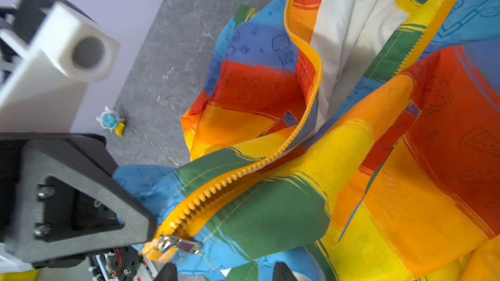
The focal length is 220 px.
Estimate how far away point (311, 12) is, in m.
0.260
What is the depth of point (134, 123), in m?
0.508
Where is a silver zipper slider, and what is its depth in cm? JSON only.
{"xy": [168, 242], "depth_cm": 12.0}
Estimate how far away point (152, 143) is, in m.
0.454
